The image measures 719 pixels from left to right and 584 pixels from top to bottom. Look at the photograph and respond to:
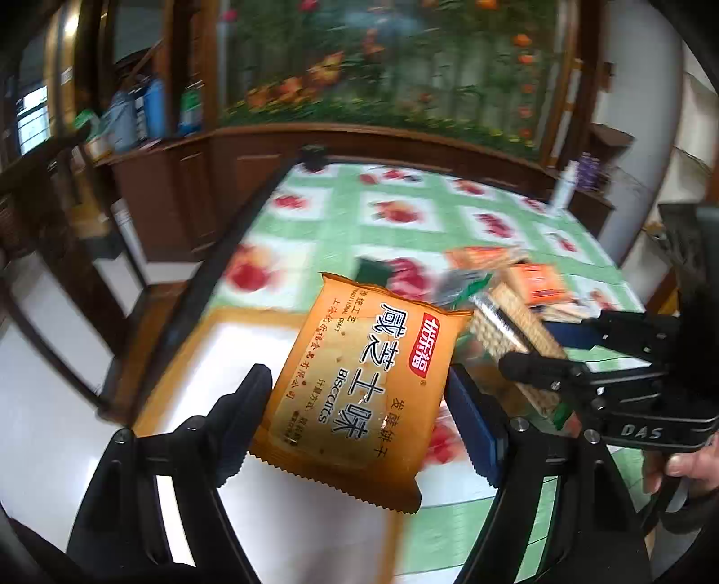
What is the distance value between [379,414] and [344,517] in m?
0.12

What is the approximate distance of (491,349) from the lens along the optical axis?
6.20 inches

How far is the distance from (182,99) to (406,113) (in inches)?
43.83

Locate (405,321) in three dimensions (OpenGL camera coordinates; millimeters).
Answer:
(22, -11, -120)

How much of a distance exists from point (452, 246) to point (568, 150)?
1.46 meters

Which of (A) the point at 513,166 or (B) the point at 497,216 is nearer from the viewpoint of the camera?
(B) the point at 497,216

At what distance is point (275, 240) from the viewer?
37.8cm

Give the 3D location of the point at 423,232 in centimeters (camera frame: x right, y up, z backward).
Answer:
(10.9, 10.3, -43.0)

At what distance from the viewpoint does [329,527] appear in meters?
0.14

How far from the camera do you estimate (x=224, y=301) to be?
0.28 meters

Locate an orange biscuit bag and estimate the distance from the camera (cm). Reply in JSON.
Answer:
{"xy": [364, 382], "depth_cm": 10.7}

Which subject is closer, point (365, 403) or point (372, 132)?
point (365, 403)

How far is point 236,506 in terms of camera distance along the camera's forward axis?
5.68 inches

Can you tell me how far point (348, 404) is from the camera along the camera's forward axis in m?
0.10

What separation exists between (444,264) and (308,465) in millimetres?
336

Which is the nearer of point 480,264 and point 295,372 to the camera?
point 295,372

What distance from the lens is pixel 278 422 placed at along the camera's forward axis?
100 millimetres

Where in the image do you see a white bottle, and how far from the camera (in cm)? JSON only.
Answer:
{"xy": [564, 188], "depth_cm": 54.6}

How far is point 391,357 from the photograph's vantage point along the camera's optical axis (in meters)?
0.11
